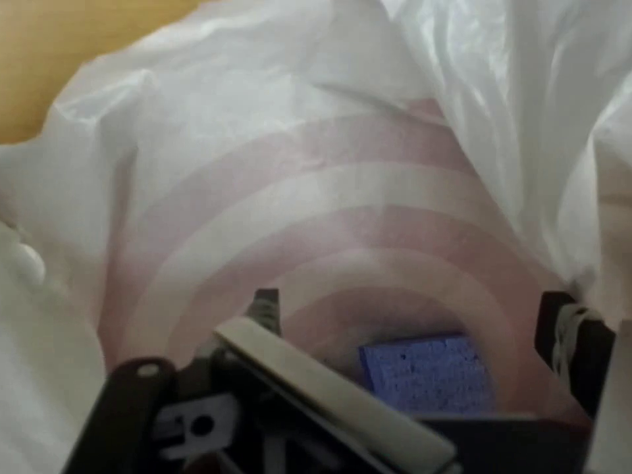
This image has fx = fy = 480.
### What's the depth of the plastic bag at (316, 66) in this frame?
0.200 m.

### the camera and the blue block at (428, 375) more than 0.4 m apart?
No.

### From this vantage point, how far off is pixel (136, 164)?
0.210 m.

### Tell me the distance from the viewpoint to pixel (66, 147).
0.203 m.

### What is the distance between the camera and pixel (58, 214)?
0.211 m.

